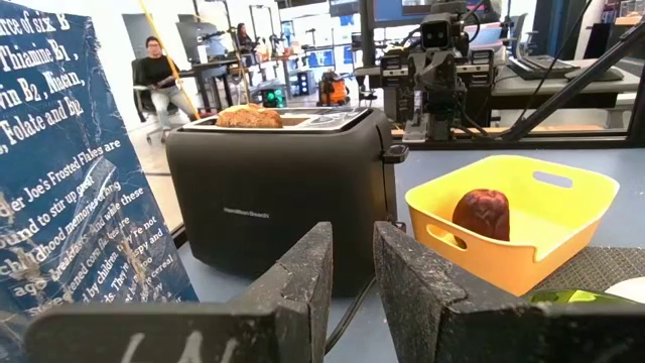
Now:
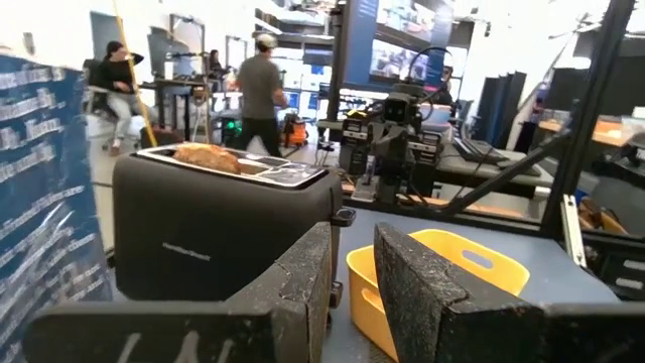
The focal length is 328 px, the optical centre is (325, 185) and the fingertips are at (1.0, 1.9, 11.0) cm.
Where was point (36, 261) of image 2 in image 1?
[91, 213]
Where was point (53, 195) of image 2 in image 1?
[93, 150]
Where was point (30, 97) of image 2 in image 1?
[42, 47]
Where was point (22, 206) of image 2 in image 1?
[62, 159]
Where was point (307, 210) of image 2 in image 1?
[356, 150]
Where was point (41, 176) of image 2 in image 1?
[75, 131]
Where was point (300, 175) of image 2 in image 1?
[344, 118]
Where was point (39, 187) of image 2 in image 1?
[76, 141]
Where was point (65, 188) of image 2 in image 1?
[102, 143]
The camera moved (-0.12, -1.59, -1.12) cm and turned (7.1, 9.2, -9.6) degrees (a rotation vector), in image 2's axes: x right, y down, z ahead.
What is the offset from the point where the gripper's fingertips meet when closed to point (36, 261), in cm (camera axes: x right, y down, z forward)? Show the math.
Match in image 1: (91, 213)
Lens distortion: small
Corrected for the turn = (91, 213) rotated by (-7.1, -9.2, 9.6) degrees = (-9, 211)
Parallax in y = 211 - 261 = -50 px
Pixels from centre = 211 - 185 = 26 px
Depth = (focal length × move down - pixels from centre × move ahead) / parallax = (328 × (-1.59) - 26 × (-1.12)) / (-50) = (-521.52 - (-29.12)) / (-50) = -492.4 / (-50) = 9.8 cm
Right of the camera = (x - centre x) × depth / focal length = (36 - 325) × 9.8 / 328 = -8.6 cm
Down from the camera = (y - centre y) × depth / focal length = (261 - 185) × 9.8 / 328 = 2.3 cm
Offset = (right, down, depth) - fingertips = (-8.6, 2.3, 9.8) - (1.0, 1.9, 11.0) = (-9.6, 0.4, -1.2) cm
Would closing now pinch that exact spot? no
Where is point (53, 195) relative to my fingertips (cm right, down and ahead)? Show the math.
Match in image 1: (93, 150)
Lens distortion: small
Corrected for the turn = (93, 150) rotated by (-7.1, -9.2, 9.6) degrees = (15, 141)
Parallax in y = 141 - 195 = -54 px
Pixels from centre = 141 - 185 = -44 px
Depth = (focal length × move down - pixels from centre × move ahead) / parallax = (328 × (-1.59) - (-44) × (-1.12)) / (-54) = (-521.52 - 49.28) / (-54) = -570.8 / (-54) = 10.6 cm
Right of the camera = (x - centre x) × depth / focal length = (53 - 325) × 10.6 / 328 = -8.8 cm
Down from the camera = (y - centre y) × depth / focal length = (195 - 185) × 10.6 / 328 = 0.3 cm
Offset = (right, down, depth) - fingertips = (-8.8, 0.3, 10.6) - (1.0, 1.9, 11.0) = (-9.8, -1.6, -0.4) cm
Would closing now pinch that exact spot? no
